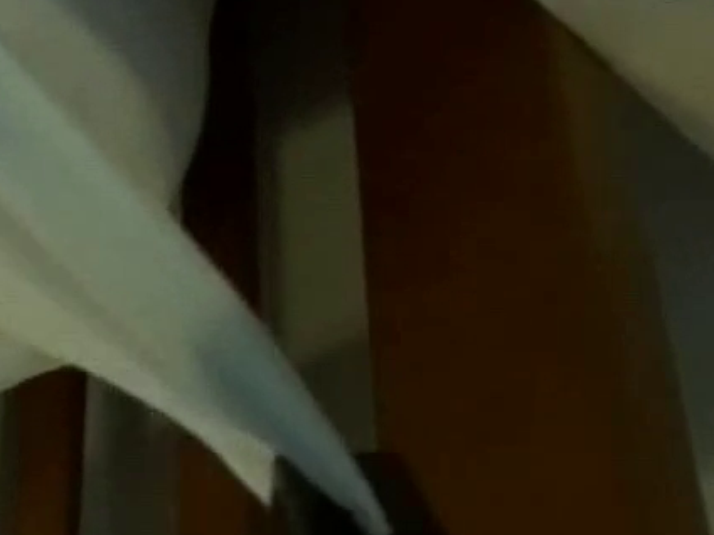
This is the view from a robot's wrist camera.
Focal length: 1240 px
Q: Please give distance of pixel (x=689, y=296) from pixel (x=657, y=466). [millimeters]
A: 182 millimeters
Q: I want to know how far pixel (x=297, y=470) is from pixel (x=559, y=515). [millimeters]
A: 172 millimeters
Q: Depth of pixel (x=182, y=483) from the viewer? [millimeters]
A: 419 millimeters
